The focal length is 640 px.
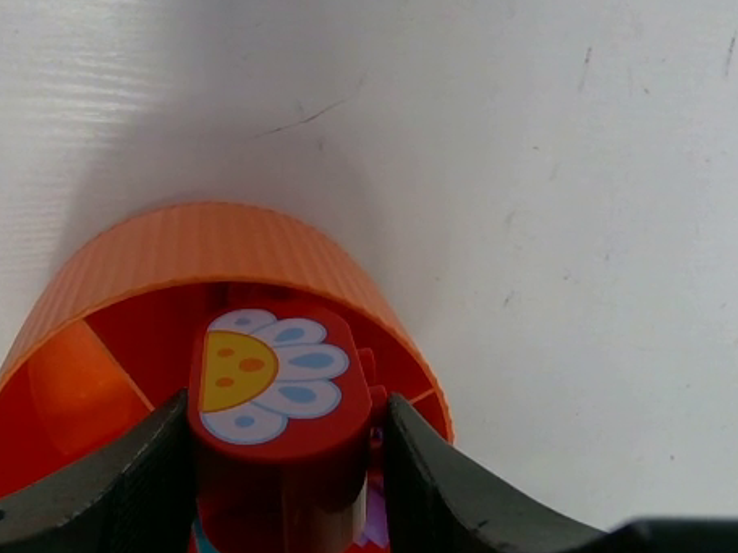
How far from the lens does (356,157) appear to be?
0.254 metres

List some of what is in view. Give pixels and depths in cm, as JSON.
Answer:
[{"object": "red lego brick", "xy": [288, 500], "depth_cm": 12.0}, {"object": "bowl", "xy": [175, 257], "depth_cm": 18.3}]

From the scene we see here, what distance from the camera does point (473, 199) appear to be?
0.899 ft

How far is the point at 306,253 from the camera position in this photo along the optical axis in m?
0.208

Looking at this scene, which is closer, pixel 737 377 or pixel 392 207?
pixel 392 207

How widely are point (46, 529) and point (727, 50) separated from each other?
0.302 meters

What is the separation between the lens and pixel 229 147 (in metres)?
0.240

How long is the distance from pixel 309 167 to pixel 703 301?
21.2 cm

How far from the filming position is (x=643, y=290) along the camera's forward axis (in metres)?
0.316

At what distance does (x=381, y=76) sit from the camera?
0.800 feet

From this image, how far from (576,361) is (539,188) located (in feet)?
0.321

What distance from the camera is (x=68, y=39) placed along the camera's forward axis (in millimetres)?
212

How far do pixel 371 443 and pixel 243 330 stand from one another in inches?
1.61

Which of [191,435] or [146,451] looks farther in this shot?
[191,435]

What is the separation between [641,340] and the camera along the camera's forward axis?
0.330 metres

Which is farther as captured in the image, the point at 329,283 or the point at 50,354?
the point at 50,354

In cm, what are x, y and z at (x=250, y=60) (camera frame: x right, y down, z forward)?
(-4.3, -7.7, 23.0)

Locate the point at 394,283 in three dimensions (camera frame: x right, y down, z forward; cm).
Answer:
(1.0, 0.4, 28.1)
